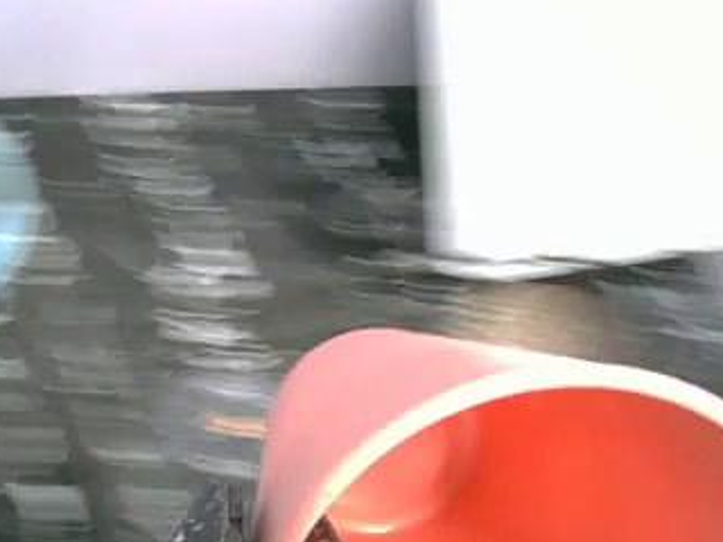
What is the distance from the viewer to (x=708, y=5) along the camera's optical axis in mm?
887

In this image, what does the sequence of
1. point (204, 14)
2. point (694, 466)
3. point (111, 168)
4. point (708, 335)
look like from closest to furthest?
point (694, 466) → point (111, 168) → point (204, 14) → point (708, 335)

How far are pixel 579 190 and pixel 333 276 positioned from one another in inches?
9.95

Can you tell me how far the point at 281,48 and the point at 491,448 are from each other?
0.646 metres

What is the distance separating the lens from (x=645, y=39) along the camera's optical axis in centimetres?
84.6

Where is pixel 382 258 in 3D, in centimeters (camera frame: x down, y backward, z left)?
(-0.9, -75.2, -1.7)

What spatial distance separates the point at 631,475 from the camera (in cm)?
17.7

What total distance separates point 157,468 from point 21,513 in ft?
0.301

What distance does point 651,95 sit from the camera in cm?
86.1

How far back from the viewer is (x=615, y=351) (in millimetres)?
811

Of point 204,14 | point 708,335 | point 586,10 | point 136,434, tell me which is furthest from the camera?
point 708,335

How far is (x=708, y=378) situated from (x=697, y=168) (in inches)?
8.24

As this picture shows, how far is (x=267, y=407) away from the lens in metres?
0.621

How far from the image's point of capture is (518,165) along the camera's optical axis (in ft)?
2.555

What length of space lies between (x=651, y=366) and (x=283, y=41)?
0.442 m

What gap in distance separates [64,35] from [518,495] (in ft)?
1.965

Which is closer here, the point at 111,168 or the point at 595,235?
the point at 111,168

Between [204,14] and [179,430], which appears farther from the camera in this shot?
[204,14]

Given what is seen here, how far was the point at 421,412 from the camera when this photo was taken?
0.374 feet

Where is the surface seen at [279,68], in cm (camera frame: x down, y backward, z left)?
(-18.5, -84.0, 7.8)

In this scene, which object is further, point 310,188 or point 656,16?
point 656,16

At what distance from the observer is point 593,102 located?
0.820m

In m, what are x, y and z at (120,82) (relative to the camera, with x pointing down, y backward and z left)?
(-0.159, -0.759, 0.205)
